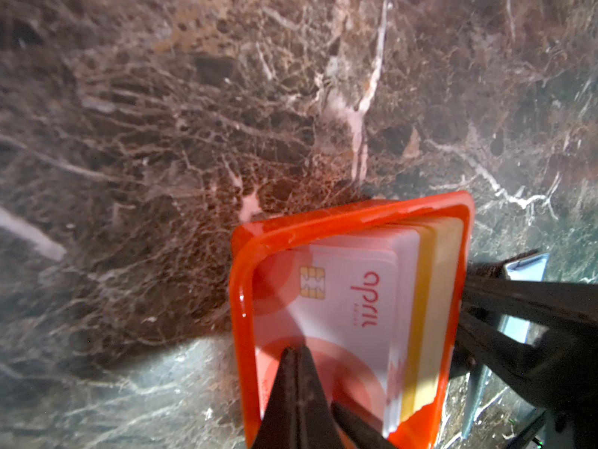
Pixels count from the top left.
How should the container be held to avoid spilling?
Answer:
Keep it upright and grip gently.
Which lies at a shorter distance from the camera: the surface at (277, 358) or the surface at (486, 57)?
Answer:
surface at (277, 358)
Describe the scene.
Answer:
A bright orange-red open container holding a stack of plastic cards sits on a dark, veined stone-like surface. Black gripper fingers reach in from the bottom and right edges. Part of another object with a pale, shiny face is visible at the right.
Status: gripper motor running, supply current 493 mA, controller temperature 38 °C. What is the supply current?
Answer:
The supply current is 493 mA.
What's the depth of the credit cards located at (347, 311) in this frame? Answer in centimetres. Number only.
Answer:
8.7
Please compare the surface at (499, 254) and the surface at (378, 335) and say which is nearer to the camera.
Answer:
surface at (378, 335)
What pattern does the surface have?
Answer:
Pale, marble-like veins
